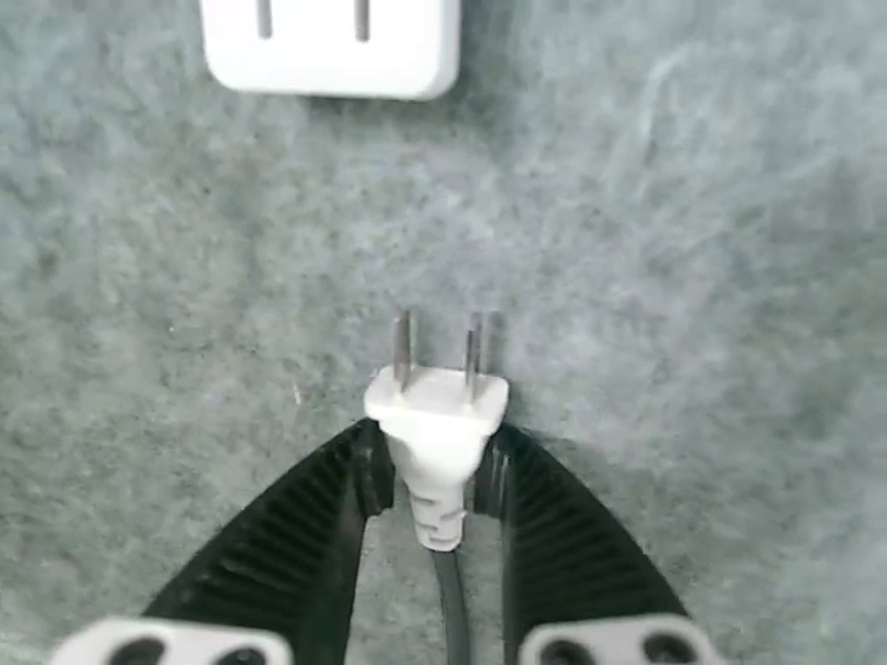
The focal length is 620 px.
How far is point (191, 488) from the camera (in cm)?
13.6
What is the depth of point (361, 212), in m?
0.104
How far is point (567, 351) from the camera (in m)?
0.111
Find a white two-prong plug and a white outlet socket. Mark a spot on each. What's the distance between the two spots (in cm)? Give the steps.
White two-prong plug: at (437, 405), depth ≈ 10.9 cm
White outlet socket: at (330, 42), depth ≈ 7.4 cm
Offset across the image ≈ 4.8 cm
Depth offset = 10.9 − 7.4 = 3.5 cm
Distance = √(offset across the image² + depth offset²) = √(4.8² + 3.5²) = 5.9 cm
